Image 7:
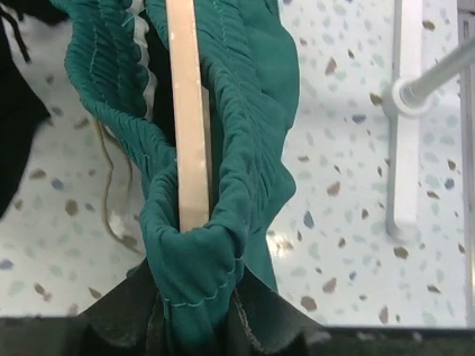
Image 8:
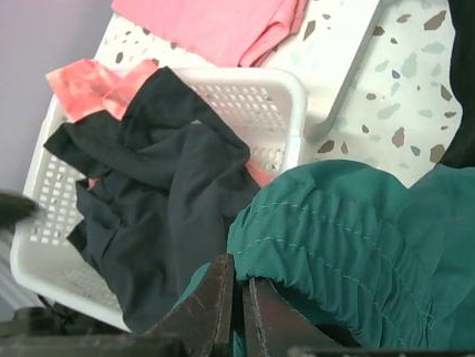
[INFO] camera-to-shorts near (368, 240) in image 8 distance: 13.8 cm
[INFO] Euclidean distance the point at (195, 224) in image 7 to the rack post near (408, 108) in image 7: 54.1 cm
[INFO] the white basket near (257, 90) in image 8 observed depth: 42.0 cm
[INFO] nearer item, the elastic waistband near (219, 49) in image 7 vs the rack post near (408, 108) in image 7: the elastic waistband
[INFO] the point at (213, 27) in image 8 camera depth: 57.8 cm
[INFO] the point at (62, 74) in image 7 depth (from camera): 53.4 cm
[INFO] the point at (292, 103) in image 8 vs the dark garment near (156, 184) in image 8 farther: the dark garment near (156, 184) in image 8
